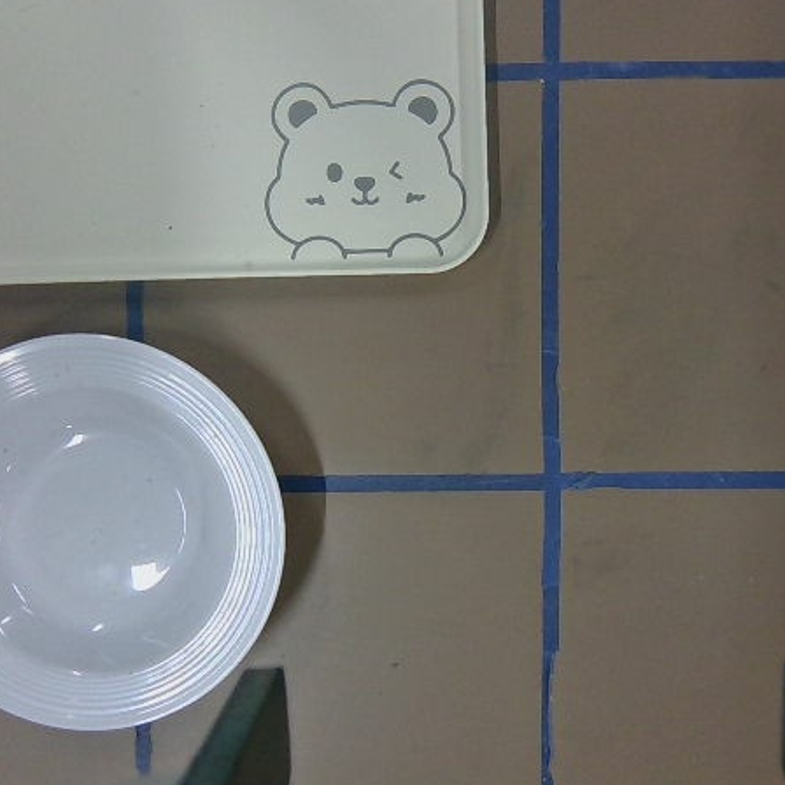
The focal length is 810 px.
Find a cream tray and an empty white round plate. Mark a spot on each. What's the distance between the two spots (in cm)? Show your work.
Cream tray: at (118, 142), depth ≈ 47.1 cm
Empty white round plate: at (90, 554), depth ≈ 48.0 cm
Offset in the image plane ≈ 24.3 cm
Depth offset = 48.0 - 47.1 = 0.9 cm
Distance = √(offset in the image plane² + depth offset²) = √(24.3² + 0.9²) = 24.3 cm
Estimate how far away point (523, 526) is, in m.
0.483
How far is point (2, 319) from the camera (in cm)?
47.8
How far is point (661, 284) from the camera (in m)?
0.476
